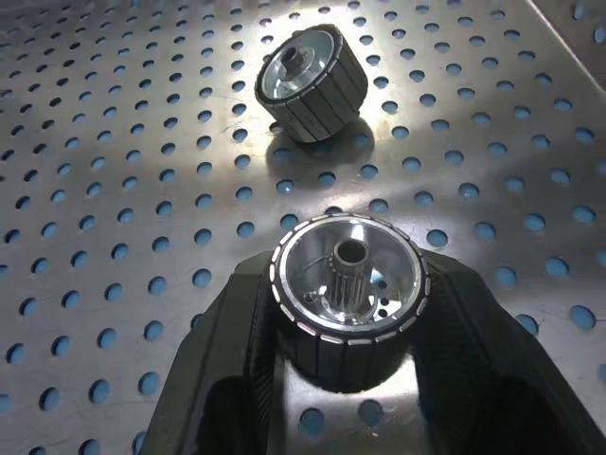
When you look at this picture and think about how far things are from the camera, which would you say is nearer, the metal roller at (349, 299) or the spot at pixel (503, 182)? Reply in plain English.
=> Looking at the metal roller at (349, 299) and the spot at pixel (503, 182), what sits nearer the lens is the metal roller at (349, 299).
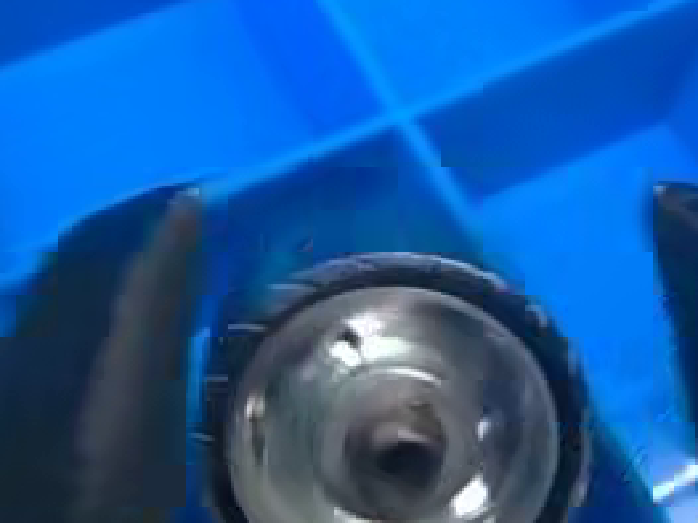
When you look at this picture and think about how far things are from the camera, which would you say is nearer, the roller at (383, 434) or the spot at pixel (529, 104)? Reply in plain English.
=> Looking at the roller at (383, 434) and the spot at pixel (529, 104), what sits nearer the lens is the roller at (383, 434).
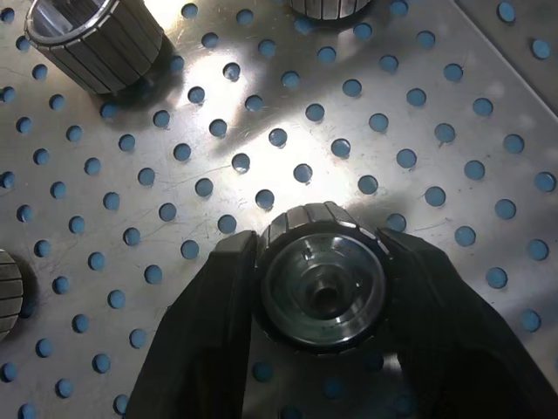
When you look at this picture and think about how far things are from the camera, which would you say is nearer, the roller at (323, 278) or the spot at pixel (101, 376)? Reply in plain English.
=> Looking at the roller at (323, 278) and the spot at pixel (101, 376), what sits nearer the lens is the roller at (323, 278).
